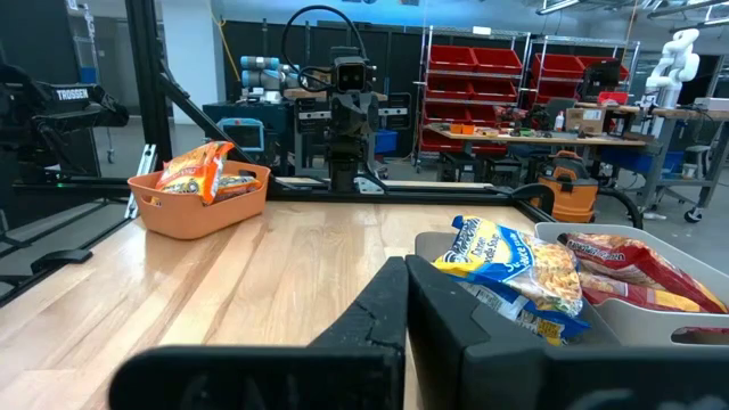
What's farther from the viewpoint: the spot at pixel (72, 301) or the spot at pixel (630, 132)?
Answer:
the spot at pixel (630, 132)
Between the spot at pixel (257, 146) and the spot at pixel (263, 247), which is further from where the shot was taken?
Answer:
the spot at pixel (257, 146)
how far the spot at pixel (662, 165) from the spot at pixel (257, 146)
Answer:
131.7 in
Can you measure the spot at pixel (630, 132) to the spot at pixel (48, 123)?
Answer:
160.7 in
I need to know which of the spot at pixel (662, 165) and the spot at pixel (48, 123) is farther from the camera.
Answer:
the spot at pixel (662, 165)
